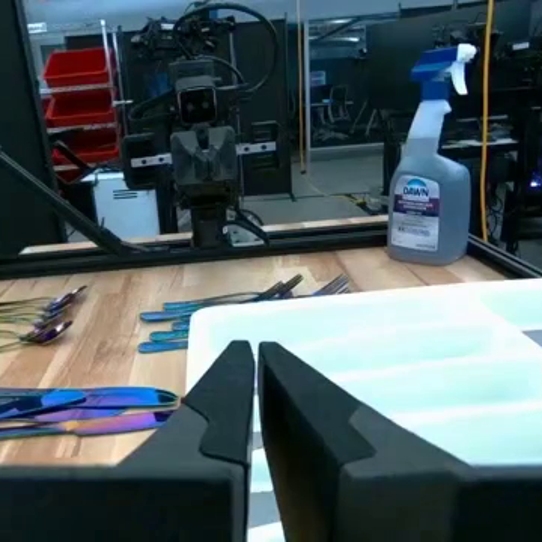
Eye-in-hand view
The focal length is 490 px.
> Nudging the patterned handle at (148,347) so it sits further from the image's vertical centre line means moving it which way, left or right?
left
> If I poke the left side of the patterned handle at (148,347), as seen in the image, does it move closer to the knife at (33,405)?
no
